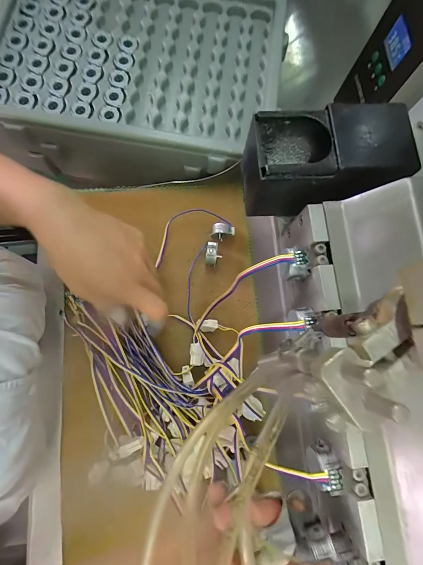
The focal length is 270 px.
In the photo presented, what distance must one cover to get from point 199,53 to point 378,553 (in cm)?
56.4

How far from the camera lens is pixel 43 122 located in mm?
333

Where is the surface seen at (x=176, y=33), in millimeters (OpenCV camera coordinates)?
(-55, -387, 417)

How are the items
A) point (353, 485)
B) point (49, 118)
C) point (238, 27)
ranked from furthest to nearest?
point (238, 27), point (49, 118), point (353, 485)

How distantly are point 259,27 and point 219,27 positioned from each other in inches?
2.72

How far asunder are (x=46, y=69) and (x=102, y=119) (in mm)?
117

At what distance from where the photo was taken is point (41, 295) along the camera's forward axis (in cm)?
28.5

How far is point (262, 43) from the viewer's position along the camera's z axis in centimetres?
40.7

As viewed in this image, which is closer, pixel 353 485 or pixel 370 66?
pixel 353 485

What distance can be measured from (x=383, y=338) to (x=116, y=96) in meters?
0.417

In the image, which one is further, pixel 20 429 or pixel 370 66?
pixel 370 66

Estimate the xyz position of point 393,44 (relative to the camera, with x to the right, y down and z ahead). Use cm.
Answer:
(23.5, -30.8, 34.8)

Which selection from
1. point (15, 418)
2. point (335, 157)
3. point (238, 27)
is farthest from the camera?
point (238, 27)

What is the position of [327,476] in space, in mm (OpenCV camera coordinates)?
(68, 114, 157)

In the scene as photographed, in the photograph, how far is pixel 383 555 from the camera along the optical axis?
0.472 feet

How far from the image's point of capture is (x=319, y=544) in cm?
15.7

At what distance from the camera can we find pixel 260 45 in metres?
0.408

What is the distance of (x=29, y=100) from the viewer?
34.7 centimetres

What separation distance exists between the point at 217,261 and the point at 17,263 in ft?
0.690

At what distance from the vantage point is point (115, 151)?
347 mm

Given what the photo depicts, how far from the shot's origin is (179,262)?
0.351 metres

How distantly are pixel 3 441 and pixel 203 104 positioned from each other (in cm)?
43.2
